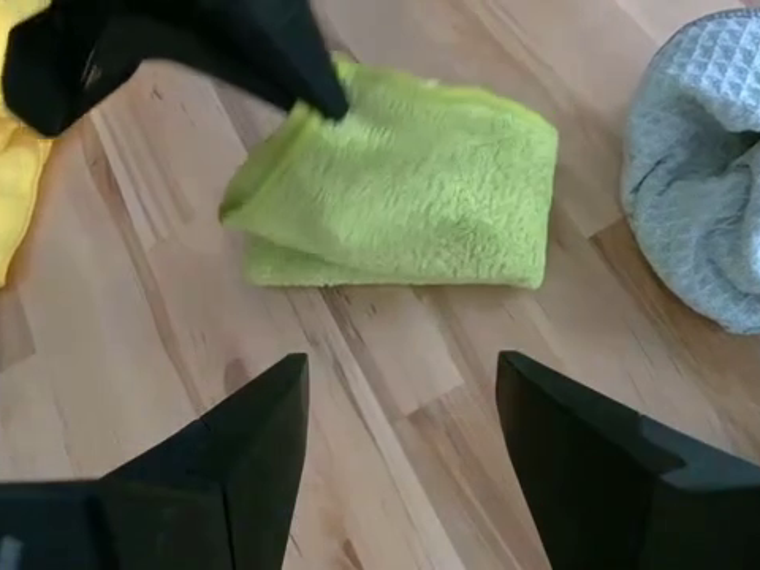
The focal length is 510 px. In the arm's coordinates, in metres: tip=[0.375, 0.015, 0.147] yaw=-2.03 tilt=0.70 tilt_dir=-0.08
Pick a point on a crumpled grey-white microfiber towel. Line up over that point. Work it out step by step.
Crumpled grey-white microfiber towel: at (754, 174)
Where the gripper would land: (472, 409)
Error right in the image ≈ 0.116 m
Error up in the image ≈ 0.084 m
Image right, in the arm's axes = (cos(yaw), sin(yaw)) = (cos(-2.03), sin(-2.03)) = (-0.443, -0.896)
Image up, in the arm's axes = (-sin(yaw), cos(yaw)) = (0.896, -0.443)
Move = error right × image right + error up × image up = 0.116 × (-0.443, -0.896) + 0.084 × (0.896, -0.443) = (0.024, -0.141) m
New position = tip + move = (0.375, 0.015) + (0.024, -0.141) = (0.399, -0.126) m
Length of the move = √(0.024² + (-0.141)²) = 0.143 m
Lined up before the move (within 0.02 m)? 0.143 ≥ 0.02, so no
